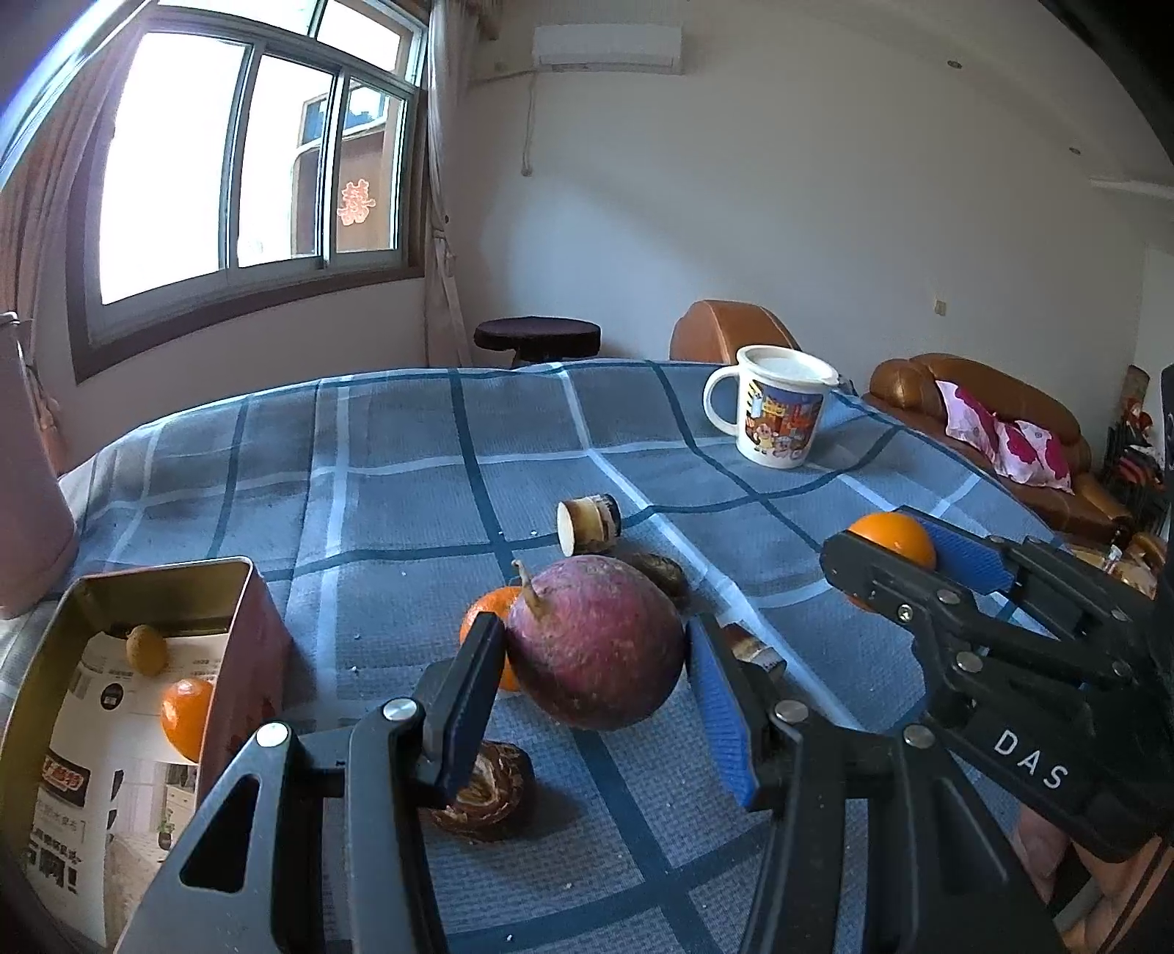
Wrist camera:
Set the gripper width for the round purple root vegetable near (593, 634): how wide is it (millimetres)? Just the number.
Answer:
45
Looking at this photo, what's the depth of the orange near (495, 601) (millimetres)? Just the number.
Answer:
181
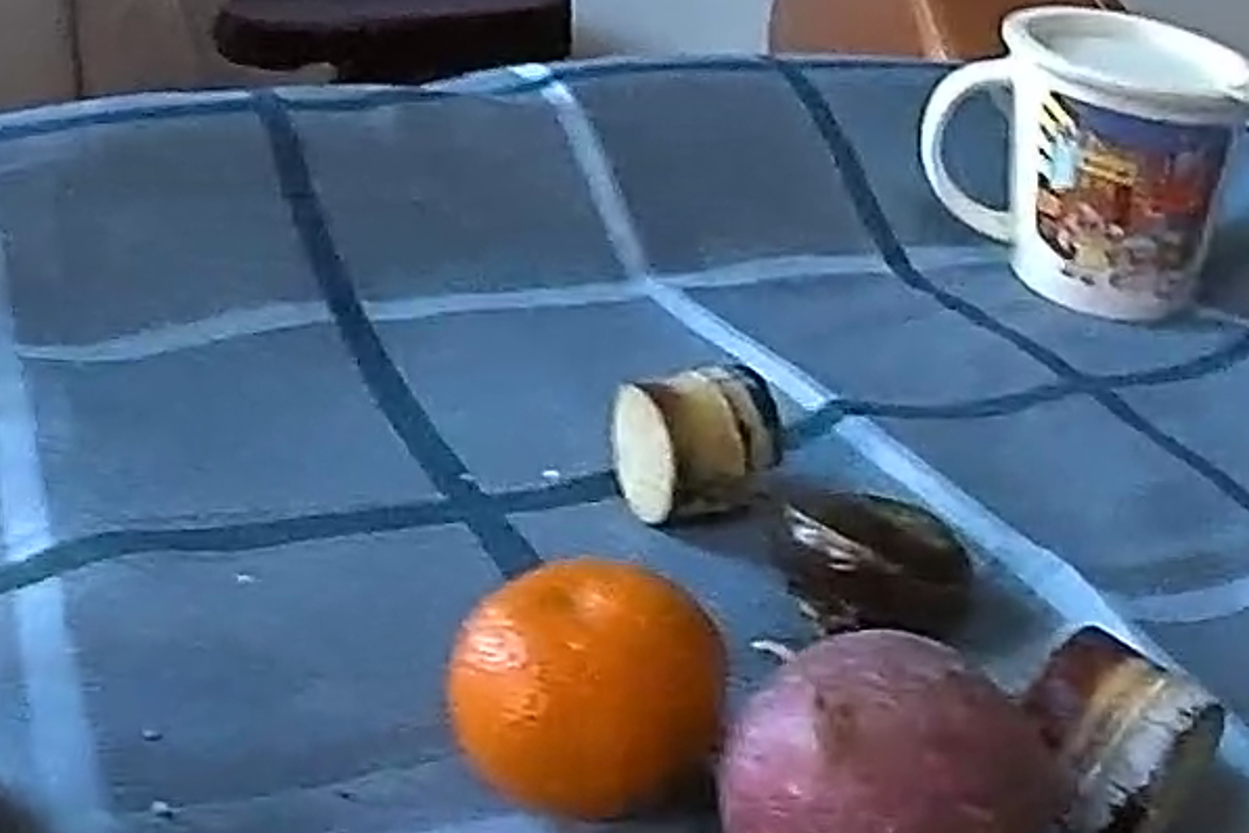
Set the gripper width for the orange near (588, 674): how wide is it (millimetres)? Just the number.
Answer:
46
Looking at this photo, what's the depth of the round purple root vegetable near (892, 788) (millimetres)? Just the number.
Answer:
169
